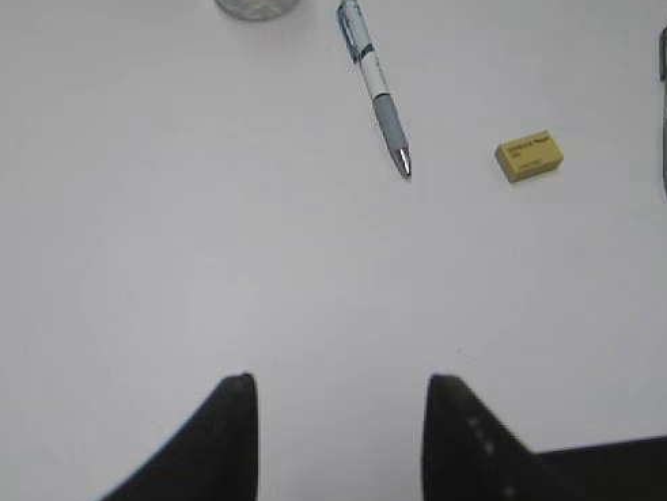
| the spot at (x=57, y=128) depth (from camera) | 386 mm |
| the spot at (x=633, y=135) → the spot at (x=57, y=128) length | 343 mm |
| est. distance the spot at (x=170, y=344) to the spot at (x=375, y=78) | 200 mm |
| spatial distance the spot at (x=310, y=71) to the spot at (x=510, y=269) | 173 mm |
